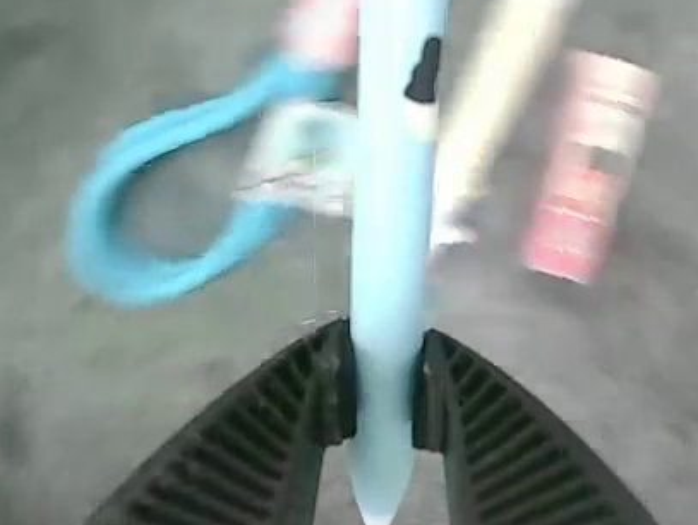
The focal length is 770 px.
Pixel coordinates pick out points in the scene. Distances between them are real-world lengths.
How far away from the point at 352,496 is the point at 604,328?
0.297ft

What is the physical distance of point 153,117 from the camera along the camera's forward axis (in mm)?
209

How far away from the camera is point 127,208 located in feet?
0.71

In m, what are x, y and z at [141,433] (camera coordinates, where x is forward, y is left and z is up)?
(0.233, 0.059, -0.049)

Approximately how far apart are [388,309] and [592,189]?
0.10 meters

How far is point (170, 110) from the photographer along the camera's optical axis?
0.21 meters

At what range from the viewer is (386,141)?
107 millimetres

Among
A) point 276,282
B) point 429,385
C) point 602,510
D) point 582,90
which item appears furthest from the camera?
point 276,282

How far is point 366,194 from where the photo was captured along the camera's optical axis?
11.2 cm

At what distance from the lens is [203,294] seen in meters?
0.22

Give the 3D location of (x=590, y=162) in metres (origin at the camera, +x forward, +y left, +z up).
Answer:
(0.195, -0.063, 0.026)

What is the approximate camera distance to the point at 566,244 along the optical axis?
0.20 metres

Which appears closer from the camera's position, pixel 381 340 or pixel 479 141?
pixel 381 340

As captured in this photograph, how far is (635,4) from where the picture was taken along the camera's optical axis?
0.647 feet

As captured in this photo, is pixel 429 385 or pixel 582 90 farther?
pixel 582 90

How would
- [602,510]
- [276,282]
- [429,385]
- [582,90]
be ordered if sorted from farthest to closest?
[276,282], [582,90], [429,385], [602,510]

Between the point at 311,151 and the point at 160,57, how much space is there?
4.5cm

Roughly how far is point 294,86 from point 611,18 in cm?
8.7

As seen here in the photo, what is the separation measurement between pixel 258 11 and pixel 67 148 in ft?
0.20

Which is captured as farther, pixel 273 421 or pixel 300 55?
pixel 300 55

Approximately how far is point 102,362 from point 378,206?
14.1 cm

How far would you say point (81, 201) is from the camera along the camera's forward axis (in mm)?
216

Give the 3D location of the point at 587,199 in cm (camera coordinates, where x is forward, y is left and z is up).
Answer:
(19.6, -6.2, 1.6)
